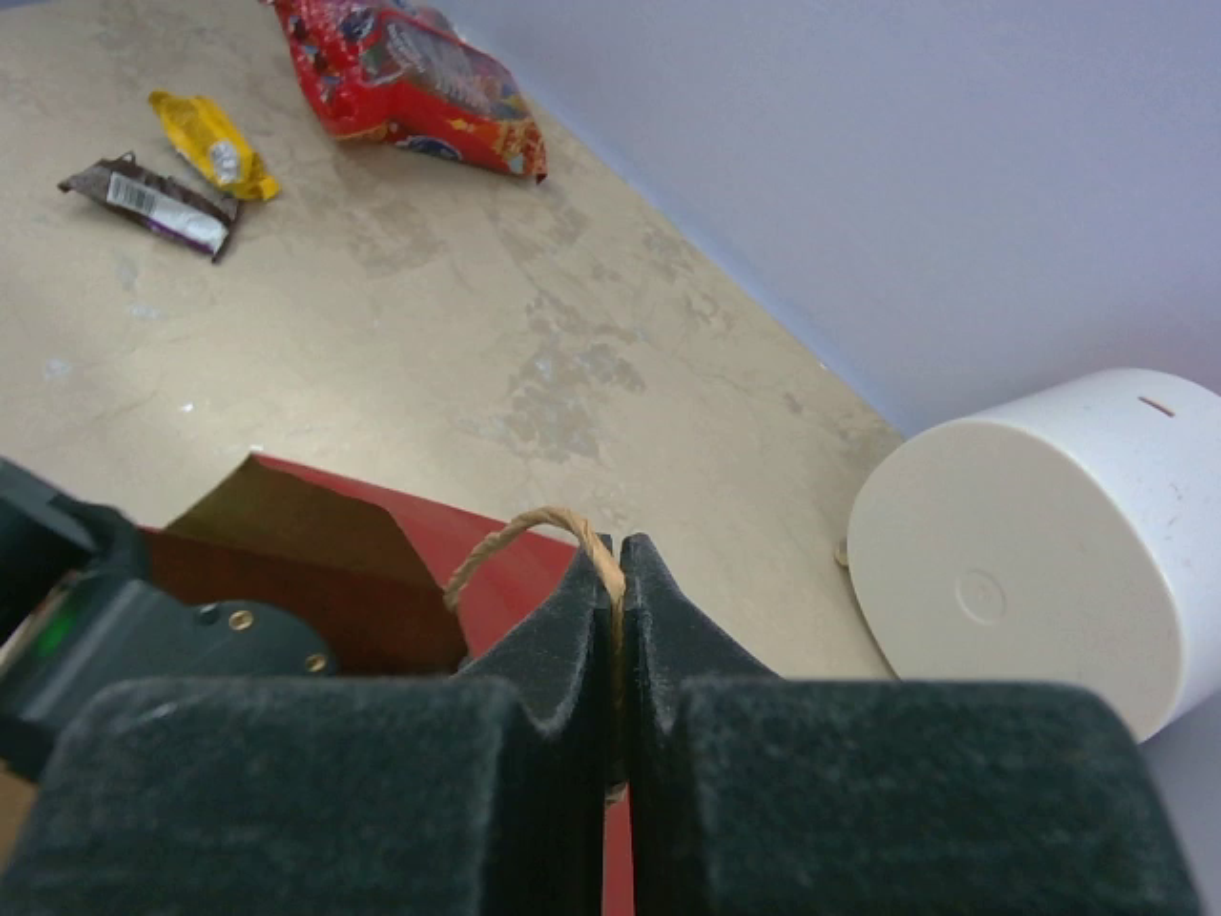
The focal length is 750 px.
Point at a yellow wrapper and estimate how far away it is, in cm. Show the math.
Location: (197, 124)
Edges: (161, 92), (268, 198)
Size in the image = √((268 - 161)² + (198 - 92)²) = 151 px
Real size ≈ 11.8 cm
Depth = focal length · real size / size in the image = 750 · 11.8 / 151 = 58.6 cm
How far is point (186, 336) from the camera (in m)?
0.53
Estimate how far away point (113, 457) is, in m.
0.48
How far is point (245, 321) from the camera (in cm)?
55.5
